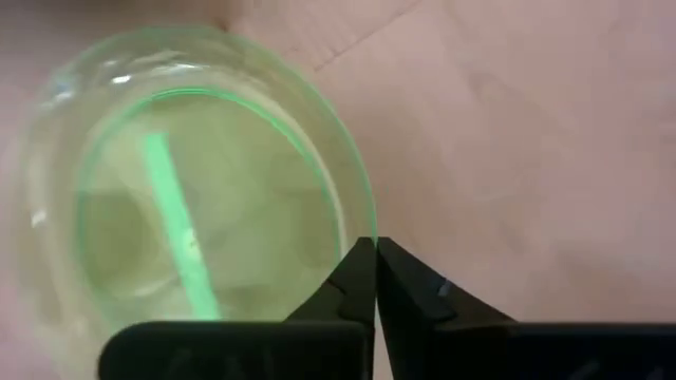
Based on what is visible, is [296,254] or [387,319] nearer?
[387,319]

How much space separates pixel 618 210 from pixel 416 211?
0.234 ft

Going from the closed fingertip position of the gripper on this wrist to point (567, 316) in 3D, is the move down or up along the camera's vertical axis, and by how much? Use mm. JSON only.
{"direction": "down", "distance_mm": 29}

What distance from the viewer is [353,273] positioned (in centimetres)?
7.9

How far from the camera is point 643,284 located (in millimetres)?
127

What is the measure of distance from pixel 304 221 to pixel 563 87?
0.103 m

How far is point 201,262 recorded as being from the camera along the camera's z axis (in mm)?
140

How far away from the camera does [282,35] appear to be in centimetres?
12.6

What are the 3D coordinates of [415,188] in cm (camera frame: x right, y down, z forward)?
(2.9, -0.1, 13.0)

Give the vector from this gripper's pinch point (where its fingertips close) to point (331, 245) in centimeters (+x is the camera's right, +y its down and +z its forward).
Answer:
(-1.3, 0.2, 2.5)

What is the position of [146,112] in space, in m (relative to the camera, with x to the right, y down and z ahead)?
(-0.076, -0.032, 0.136)

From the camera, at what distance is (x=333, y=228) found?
0.134m

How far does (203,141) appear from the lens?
13.4cm

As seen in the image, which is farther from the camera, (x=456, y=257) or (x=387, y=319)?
(x=456, y=257)

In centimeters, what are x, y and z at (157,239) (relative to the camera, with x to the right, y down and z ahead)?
(-7.4, 1.9, 14.1)

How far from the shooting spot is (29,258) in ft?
0.507

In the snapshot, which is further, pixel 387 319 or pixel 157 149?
pixel 157 149

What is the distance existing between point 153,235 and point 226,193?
37mm

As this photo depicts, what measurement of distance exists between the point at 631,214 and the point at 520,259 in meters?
0.041

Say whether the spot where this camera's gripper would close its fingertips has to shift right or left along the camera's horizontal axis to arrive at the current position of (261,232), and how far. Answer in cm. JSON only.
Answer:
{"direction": "left", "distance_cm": 4.0}

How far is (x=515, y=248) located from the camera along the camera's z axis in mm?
130

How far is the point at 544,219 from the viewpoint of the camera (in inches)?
5.00

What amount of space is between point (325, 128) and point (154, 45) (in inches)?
2.88

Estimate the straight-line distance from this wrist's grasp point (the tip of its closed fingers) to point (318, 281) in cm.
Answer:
3.6

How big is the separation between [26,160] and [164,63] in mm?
77
